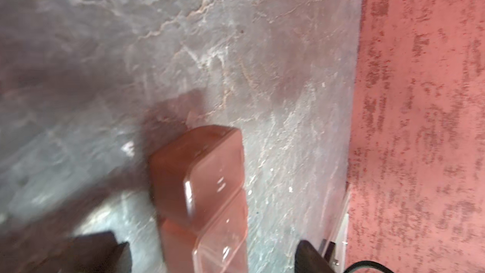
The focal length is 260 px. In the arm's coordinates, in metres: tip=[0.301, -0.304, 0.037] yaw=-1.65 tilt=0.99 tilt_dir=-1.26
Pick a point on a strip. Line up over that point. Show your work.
Strip: at (206, 219)
Where the gripper would land: (193, 250)
Gap right in the picture ~ 0.005 m
Gap up in the picture ~ 0.010 m
Picture right, in the arm's axes = (cos(yaw), sin(yaw)) = (cos(-1.65), sin(-1.65)) = (-0.079, -0.997)
Picture up, in the arm's axes = (-sin(yaw), cos(yaw)) = (0.997, -0.079)
Move = gap right * picture right + gap up * picture up = 0.005 * (-0.079, -0.997) + 0.010 * (0.997, -0.079) = (0.010, -0.006) m
New position = tip + move = (0.301, -0.304) + (0.010, -0.006) = (0.311, -0.310) m
Length of the move = sqrt(0.010**2 + (-0.006)**2) = 0.012 m
Already lined up (within 0.02 m)? 0.012 < 0.02, so yes
